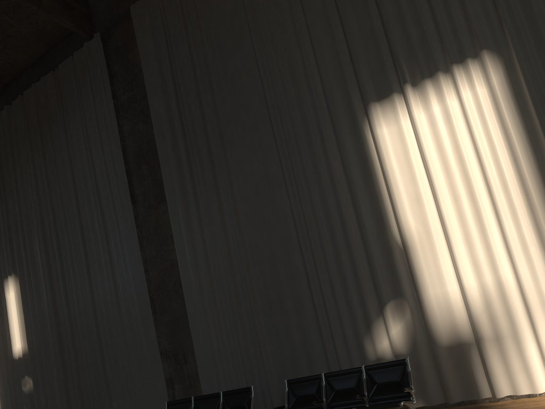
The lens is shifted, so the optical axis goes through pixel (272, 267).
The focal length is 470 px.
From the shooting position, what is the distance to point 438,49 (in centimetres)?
646

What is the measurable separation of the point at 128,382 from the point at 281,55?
6.74m

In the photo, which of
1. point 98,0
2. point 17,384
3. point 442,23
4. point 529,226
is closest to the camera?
point 529,226

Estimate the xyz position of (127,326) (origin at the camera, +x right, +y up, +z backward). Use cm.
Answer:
(-292, -118, -941)

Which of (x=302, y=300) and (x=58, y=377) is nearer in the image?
(x=302, y=300)

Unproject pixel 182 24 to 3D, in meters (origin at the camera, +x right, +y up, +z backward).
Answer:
(-1.70, 4.59, -8.83)

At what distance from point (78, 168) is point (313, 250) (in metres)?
6.16

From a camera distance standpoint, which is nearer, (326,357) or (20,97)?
(326,357)

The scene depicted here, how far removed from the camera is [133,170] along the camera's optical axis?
9687mm

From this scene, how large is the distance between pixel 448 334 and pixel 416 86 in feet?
11.4

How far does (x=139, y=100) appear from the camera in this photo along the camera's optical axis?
9644 millimetres

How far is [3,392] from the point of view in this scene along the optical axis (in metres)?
11.6

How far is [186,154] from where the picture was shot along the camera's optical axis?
342 inches

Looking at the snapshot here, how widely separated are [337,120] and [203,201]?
280 centimetres

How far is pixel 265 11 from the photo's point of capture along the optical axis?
25.9 ft

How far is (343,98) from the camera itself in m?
7.14

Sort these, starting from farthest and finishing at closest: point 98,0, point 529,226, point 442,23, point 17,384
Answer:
point 17,384, point 98,0, point 442,23, point 529,226

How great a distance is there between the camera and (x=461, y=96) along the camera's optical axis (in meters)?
6.23

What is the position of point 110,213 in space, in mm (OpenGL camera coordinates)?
(-3389, 1128, -9782)

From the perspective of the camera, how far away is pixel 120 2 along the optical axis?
10.0 m

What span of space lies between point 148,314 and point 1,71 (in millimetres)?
7606

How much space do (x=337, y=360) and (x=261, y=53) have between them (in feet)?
17.2
